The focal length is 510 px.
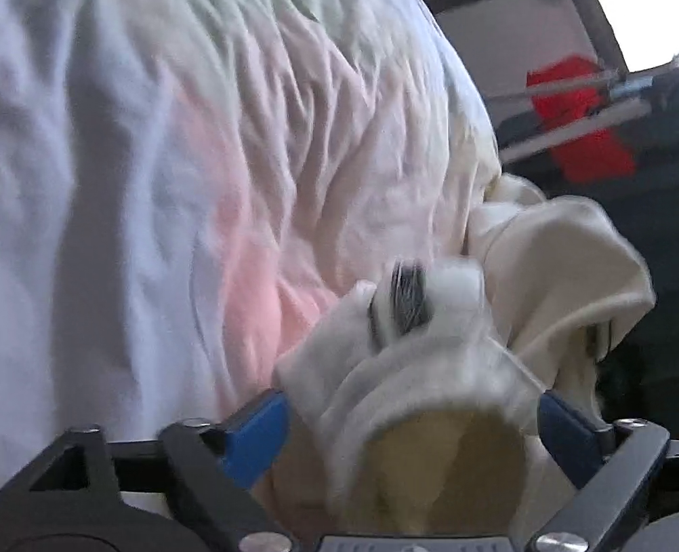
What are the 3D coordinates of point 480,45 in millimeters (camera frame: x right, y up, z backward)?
(462, 795, -1566)

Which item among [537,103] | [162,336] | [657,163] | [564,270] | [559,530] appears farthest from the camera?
[657,163]

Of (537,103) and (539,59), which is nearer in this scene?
(537,103)

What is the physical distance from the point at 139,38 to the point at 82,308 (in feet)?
0.447

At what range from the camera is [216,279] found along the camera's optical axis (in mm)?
249

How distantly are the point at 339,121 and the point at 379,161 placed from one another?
0.152ft

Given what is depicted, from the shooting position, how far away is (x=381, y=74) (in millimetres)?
435

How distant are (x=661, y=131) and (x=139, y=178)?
65.55 inches

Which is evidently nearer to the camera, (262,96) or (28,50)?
(28,50)

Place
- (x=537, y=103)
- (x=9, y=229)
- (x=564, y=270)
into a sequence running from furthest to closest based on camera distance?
1. (x=537, y=103)
2. (x=564, y=270)
3. (x=9, y=229)

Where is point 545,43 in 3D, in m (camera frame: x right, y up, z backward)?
(0.663, 0.787, -1.471)

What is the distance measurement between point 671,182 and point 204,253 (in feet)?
5.517

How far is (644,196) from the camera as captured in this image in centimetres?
148.0

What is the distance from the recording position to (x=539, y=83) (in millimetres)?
1257

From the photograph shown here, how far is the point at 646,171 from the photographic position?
144.4 centimetres

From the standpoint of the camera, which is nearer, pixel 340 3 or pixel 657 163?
pixel 340 3

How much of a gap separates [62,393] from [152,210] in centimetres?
8.8

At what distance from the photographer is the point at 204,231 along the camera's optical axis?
244 mm

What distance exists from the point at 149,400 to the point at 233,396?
6.3 centimetres

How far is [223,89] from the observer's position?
268 mm

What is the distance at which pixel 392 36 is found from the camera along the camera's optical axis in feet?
1.557

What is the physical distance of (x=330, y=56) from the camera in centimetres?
37.8

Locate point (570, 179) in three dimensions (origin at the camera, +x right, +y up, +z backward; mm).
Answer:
(626, 268, -1270)
